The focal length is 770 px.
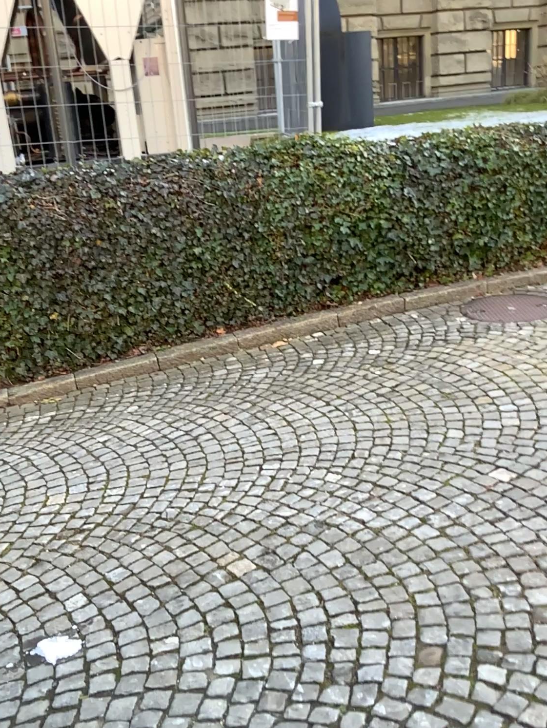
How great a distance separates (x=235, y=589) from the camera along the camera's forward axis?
301 centimetres

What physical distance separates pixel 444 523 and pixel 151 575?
4.08ft

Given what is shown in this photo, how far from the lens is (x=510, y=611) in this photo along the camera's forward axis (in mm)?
2645

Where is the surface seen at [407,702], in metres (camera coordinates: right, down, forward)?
(0.39, 1.00, 2.28)

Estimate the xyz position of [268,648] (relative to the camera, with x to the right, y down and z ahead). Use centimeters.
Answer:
(-2, 96, 262)

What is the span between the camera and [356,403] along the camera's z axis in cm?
469

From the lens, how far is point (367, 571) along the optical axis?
3004mm

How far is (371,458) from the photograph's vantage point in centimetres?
399

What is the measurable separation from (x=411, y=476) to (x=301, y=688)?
153 centimetres

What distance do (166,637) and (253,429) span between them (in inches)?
74.0

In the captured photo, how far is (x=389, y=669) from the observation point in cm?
243

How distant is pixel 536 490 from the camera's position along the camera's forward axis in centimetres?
345

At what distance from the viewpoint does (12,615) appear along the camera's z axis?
3056 mm

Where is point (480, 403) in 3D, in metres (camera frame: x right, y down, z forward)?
(1.21, 0.23, 4.49)

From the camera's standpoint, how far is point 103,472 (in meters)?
4.25
